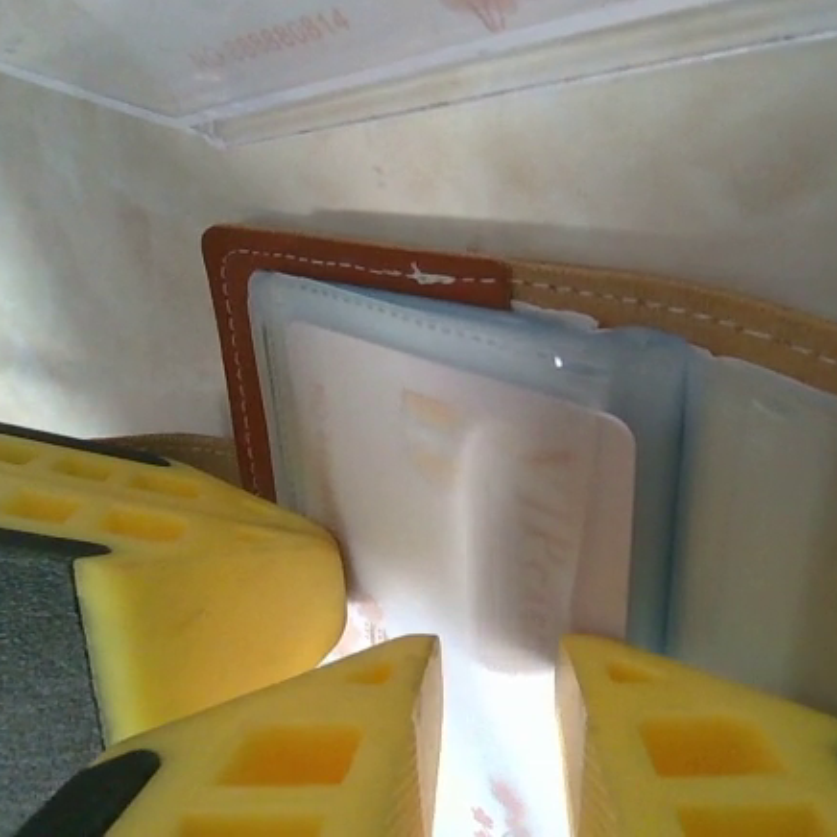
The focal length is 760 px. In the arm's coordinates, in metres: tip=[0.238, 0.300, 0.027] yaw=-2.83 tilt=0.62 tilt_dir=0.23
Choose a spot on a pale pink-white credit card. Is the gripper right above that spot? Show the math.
Pale pink-white credit card: pixel (404, 473)
Spot straight below the gripper: (544, 625)
Error right in the picture ≈ -0.025 m
Error up in the picture ≈ 0.014 m
Picture right, in the arm's axes = (cos(yaw), sin(yaw)) = (cos(-2.83), sin(-2.83)) = (-0.952, -0.307)
Picture up, in the arm's axes = (-sin(yaw), cos(yaw)) = (0.307, -0.952)
Move = error right × picture right + error up × picture up = -0.025 × (-0.952, -0.307) + 0.014 × (0.307, -0.952) = (0.028, -0.006) m
Goal = tip + move = (0.238, 0.300) + (0.028, -0.006) = (0.266, 0.294) m
Distance to move = √(0.028² + (-0.006)²) = 0.029 m
Lined up (within 0.02 m)? 0.029 ≥ 0.02, so no
